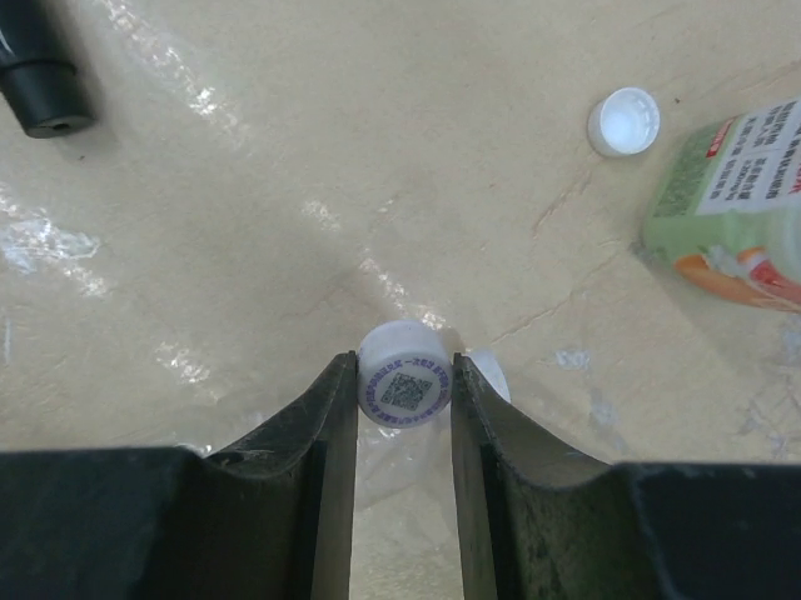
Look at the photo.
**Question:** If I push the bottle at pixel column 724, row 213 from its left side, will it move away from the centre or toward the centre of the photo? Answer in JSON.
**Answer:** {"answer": "away from the centre"}

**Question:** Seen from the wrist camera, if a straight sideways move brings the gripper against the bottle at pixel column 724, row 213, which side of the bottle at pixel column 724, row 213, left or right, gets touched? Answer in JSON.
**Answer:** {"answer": "left"}

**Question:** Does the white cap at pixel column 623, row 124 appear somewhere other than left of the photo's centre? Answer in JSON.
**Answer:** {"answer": "yes"}

